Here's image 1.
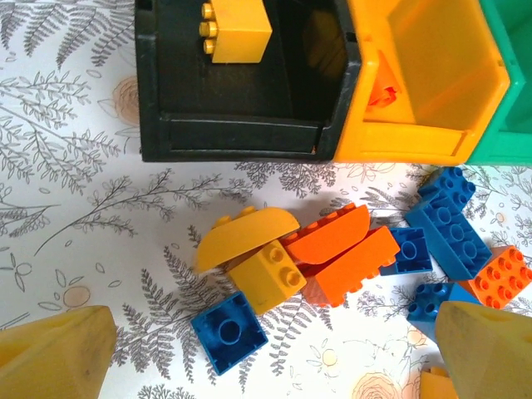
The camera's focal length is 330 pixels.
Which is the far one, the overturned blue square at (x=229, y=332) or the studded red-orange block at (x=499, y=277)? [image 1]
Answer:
studded red-orange block
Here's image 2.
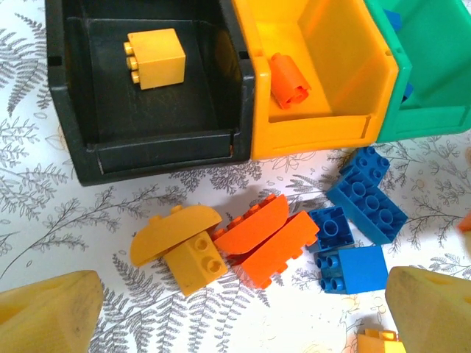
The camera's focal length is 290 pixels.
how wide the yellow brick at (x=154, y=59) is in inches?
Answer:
1.8
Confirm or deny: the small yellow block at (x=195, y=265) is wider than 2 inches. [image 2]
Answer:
No.
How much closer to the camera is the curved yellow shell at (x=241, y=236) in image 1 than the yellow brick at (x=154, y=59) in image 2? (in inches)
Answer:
1.8
